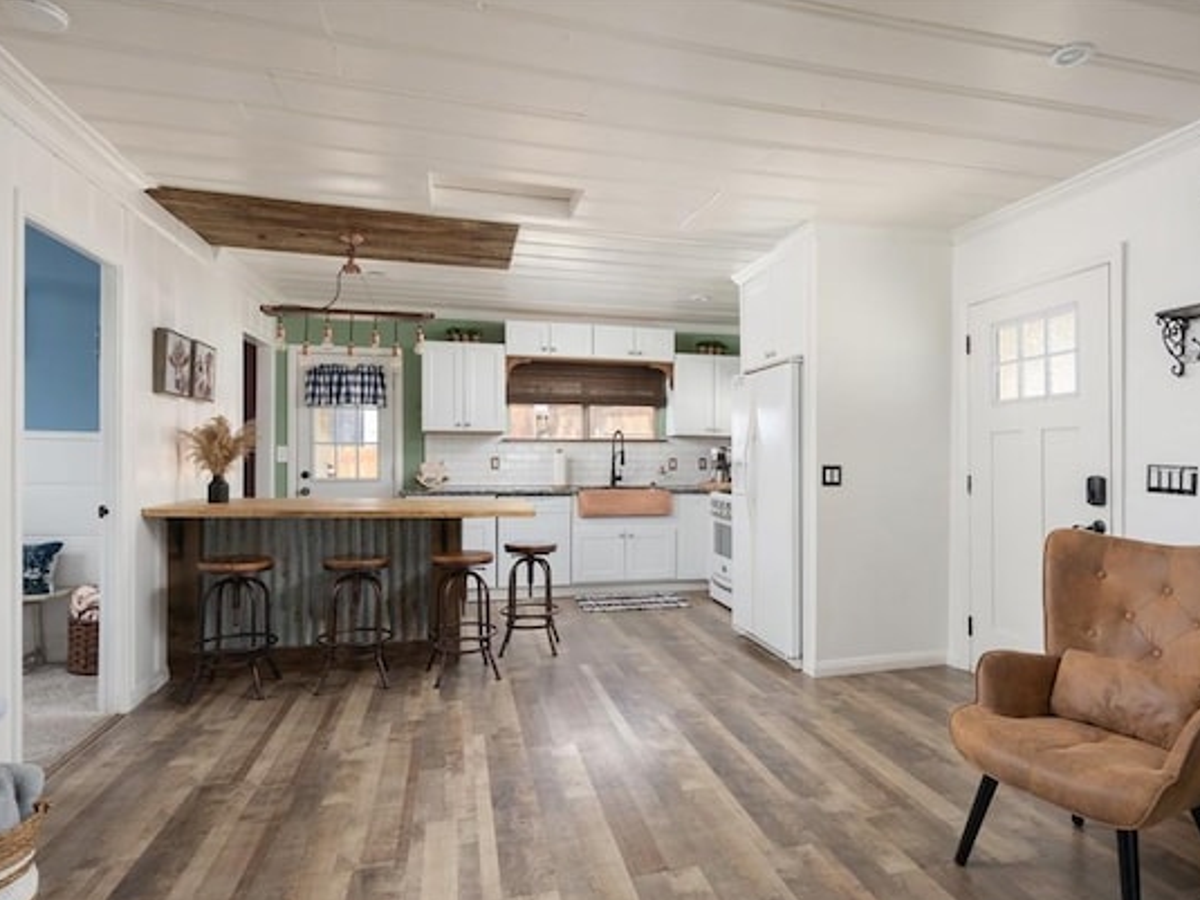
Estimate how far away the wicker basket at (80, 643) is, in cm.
412.5
